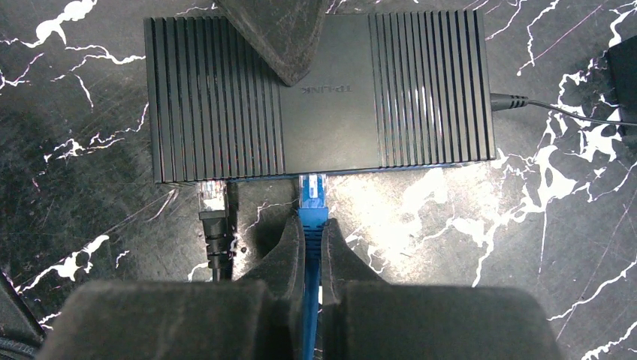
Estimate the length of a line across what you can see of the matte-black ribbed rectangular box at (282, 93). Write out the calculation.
True span ≈ 13.9 cm
Endpoints: (149, 101), (487, 82)
Apparent span = √((487 - 149)² + (101 - 82)²) = 339 px
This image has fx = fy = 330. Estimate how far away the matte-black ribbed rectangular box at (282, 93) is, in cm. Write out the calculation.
Depth = focal length · true span / apparent span = 330 · 13.9 / 339 = 13.5 cm
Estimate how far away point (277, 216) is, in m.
0.154
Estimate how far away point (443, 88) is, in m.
0.135
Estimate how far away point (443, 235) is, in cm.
16.1
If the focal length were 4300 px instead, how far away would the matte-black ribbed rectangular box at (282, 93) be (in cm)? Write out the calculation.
Depth = focal length · true span / apparent span = 4300 · 13.9 / 339 = 176.3 cm
